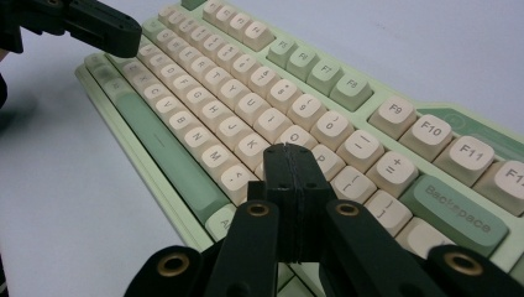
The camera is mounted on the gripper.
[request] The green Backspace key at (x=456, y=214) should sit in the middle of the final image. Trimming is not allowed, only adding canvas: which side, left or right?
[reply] right
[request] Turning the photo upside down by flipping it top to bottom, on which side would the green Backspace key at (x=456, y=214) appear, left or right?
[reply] right
